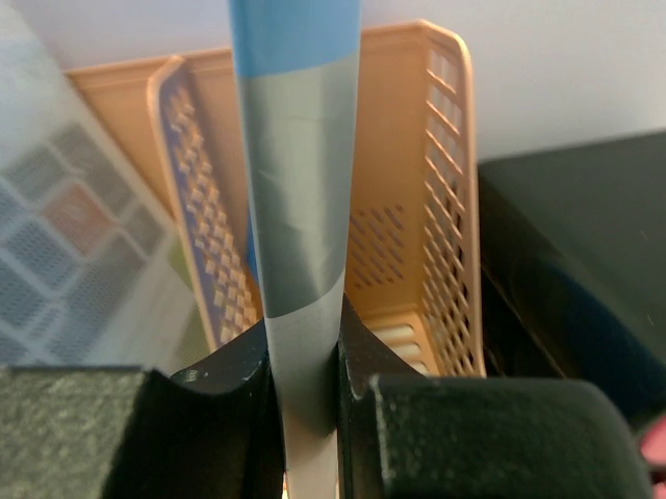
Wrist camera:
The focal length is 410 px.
For this image, is the camera closer to the surface at (x=531, y=219) or not, when compared with the surface at (x=167, y=343)? True or false?
Answer:
False
What's the camera's distance to the surface at (x=218, y=120), in centimetres? Reply in plain English.
Answer:
Maybe 28.4 cm.
What's the camera depth reading for the surface at (x=349, y=251), in centimetres? Reply in plain English.
Answer:
Looks like 36.2 cm.
